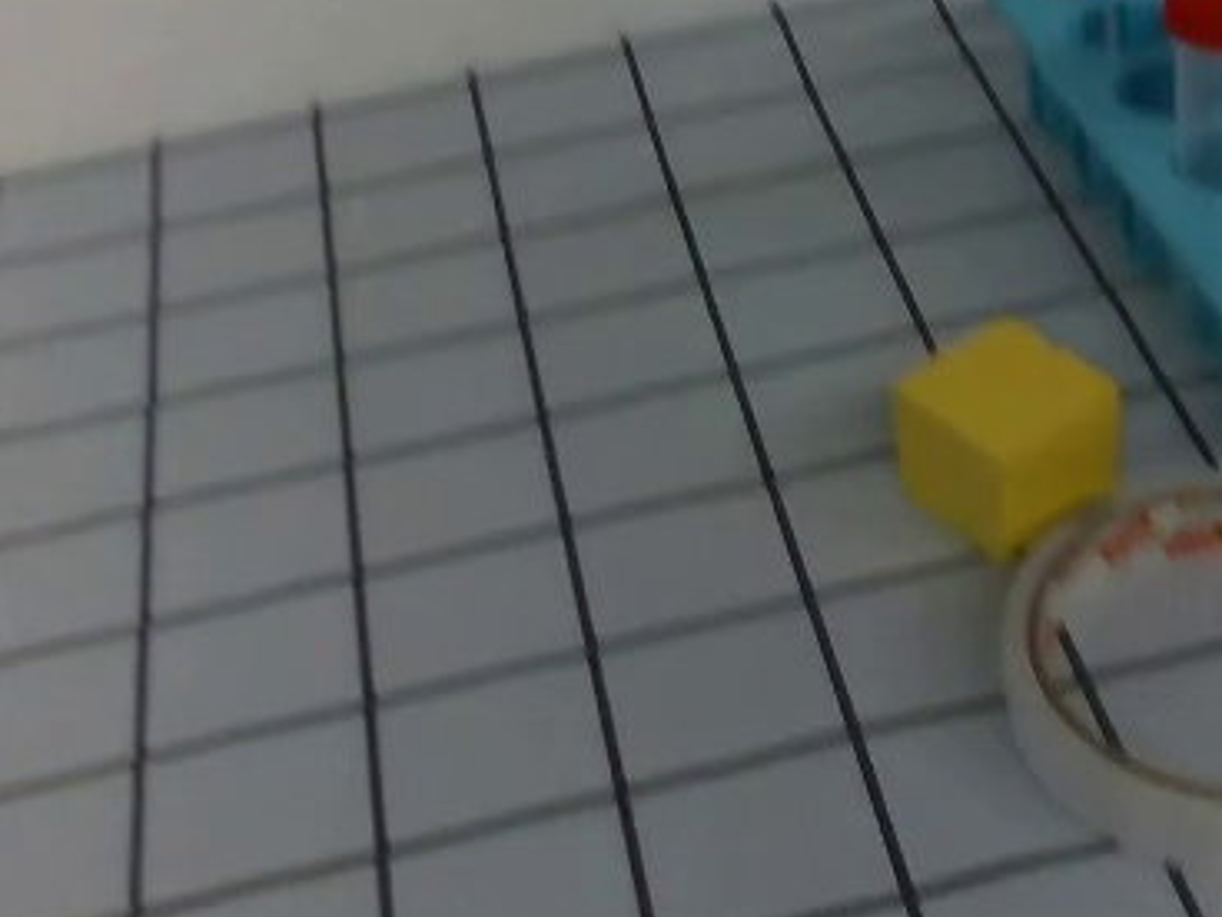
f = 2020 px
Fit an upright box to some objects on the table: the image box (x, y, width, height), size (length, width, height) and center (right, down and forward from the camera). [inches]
1. yellow cube: [893, 319, 229, 239], [1.5, 1.5, 1.5], [3.6, 0.0, 17.9] in

